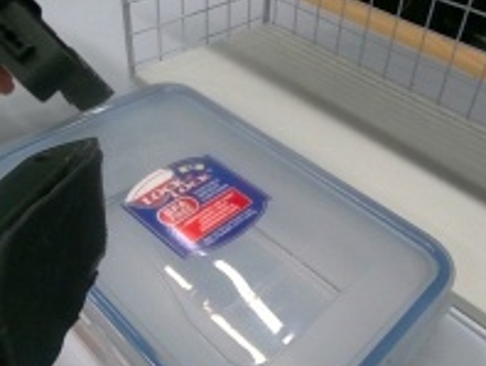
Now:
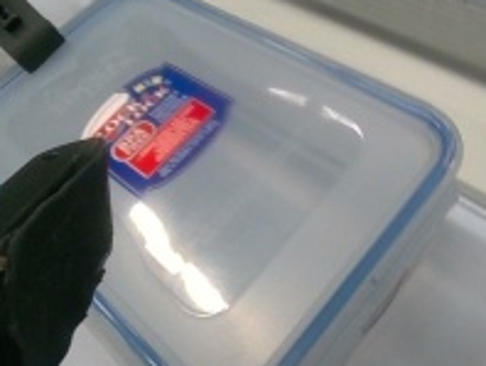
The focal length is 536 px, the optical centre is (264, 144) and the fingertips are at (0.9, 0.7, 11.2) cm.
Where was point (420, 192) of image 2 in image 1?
[424, 298]
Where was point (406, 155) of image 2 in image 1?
[411, 270]
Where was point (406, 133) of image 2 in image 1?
[410, 254]
